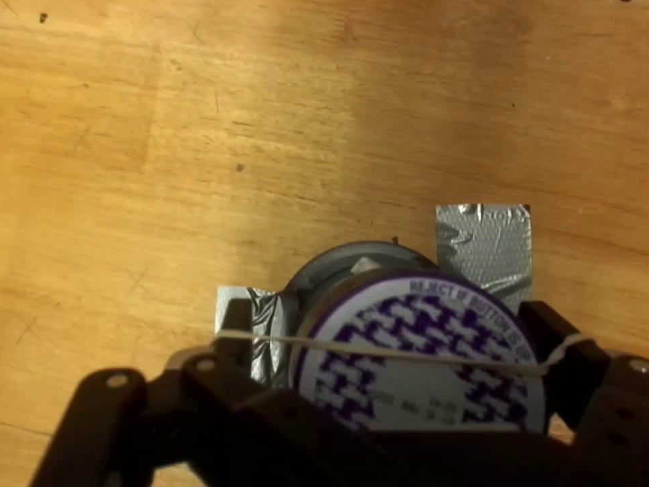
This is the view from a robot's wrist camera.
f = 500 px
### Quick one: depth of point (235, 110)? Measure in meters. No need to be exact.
Somewhere near 0.27 m.

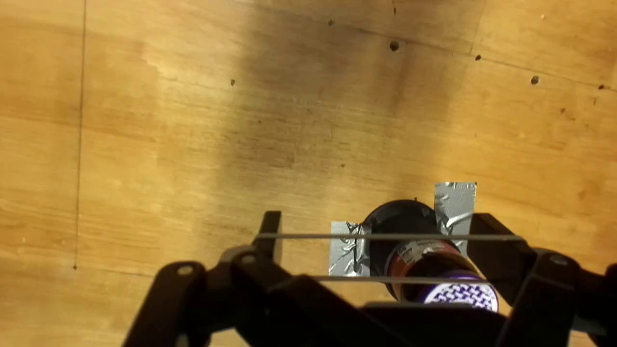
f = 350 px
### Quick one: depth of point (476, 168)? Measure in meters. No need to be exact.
Somewhere near 0.40 m.

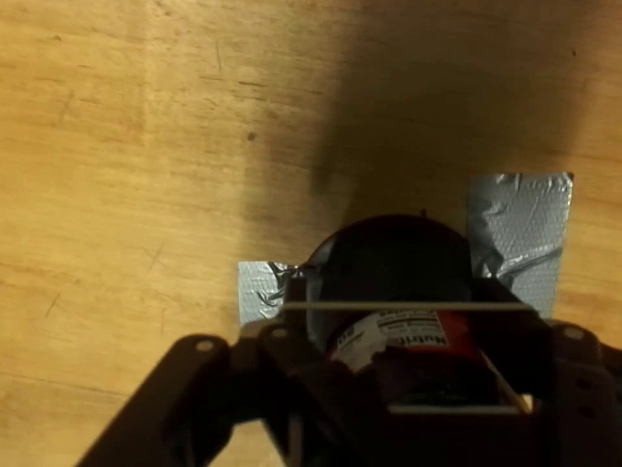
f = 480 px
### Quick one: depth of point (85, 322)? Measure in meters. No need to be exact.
Somewhere near 0.27 m.

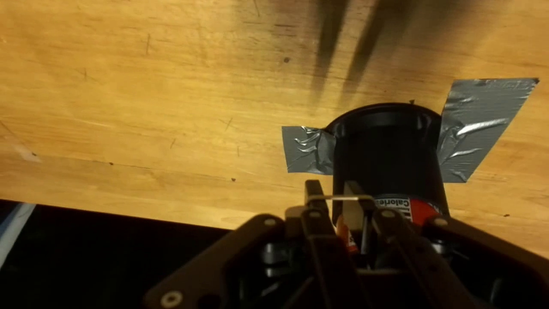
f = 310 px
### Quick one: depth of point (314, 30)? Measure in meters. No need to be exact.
Somewhere near 0.19 m.

